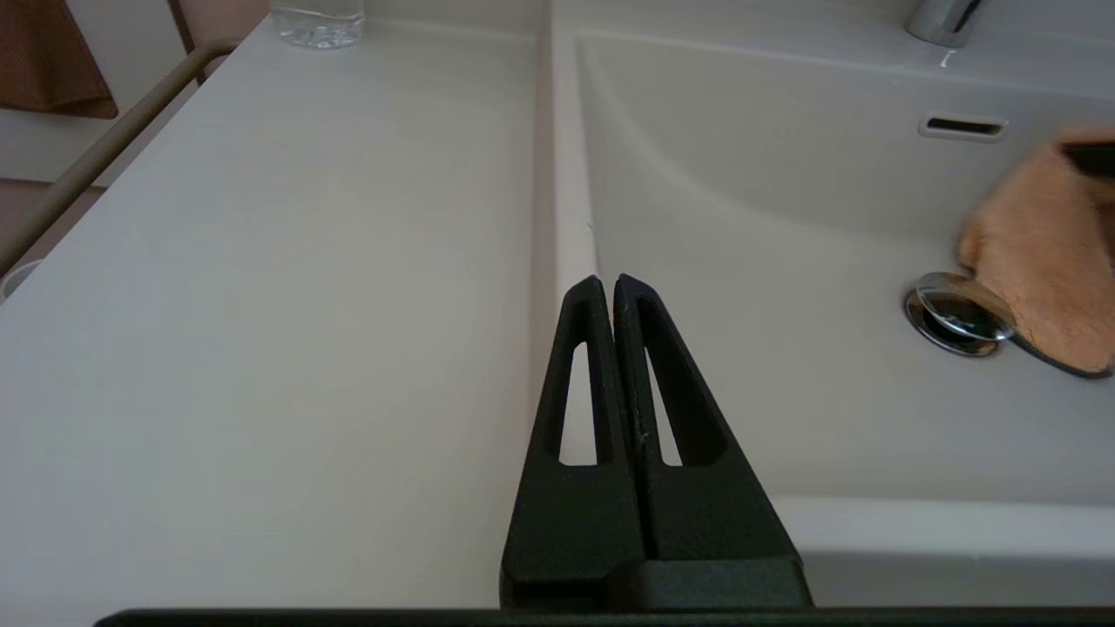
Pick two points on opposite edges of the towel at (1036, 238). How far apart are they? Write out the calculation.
Real size ~ 14.9 cm
Opposite edges: (1036, 151), (1036, 353)
Size in pixels = 353 - 151 = 202 px
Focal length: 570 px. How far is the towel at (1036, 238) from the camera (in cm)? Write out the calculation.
Depth = focal length * real size / size in pixels = 570 * 14.9 / 202 = 42.0 cm
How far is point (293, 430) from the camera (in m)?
0.215
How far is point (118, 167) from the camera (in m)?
0.326
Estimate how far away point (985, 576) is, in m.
0.141
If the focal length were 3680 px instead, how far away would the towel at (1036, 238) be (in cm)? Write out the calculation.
Depth = focal length * real size / size in pixels = 3680 * 14.9 / 202 = 271.4 cm
